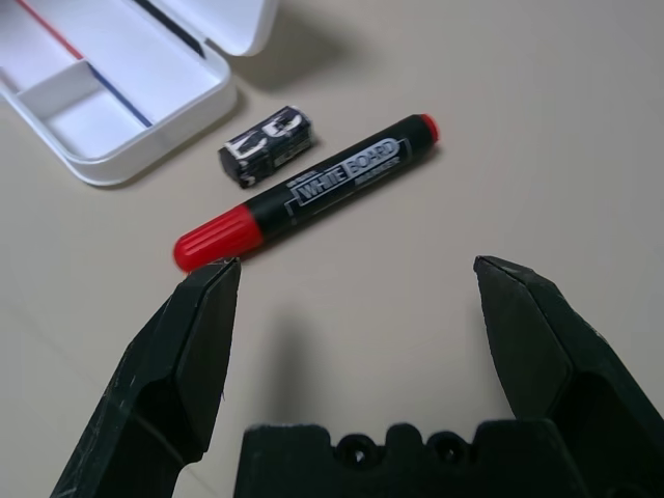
Q: Distance of point (x=477, y=76) relative to point (x=625, y=20) (m)? Number only.
A: 0.117
Q: How much farther off is point (x=584, y=295) than point (x=206, y=323) (m)? Number only.
A: 0.069
Q: Distance of point (x=84, y=250) from the lens (m)? Number only.
A: 0.169
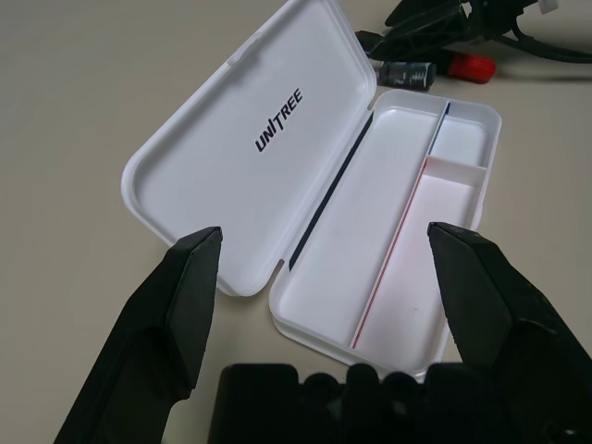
Q: Distance of point (x=48, y=233) relative to point (x=105, y=419) (m)? Number only.
A: 0.226
Q: How much farther off is point (x=10, y=133) than point (x=535, y=357) (m)? Number only.
A: 0.246
Q: Distance of point (x=477, y=134) from the lens (m)? Number only.
A: 0.257
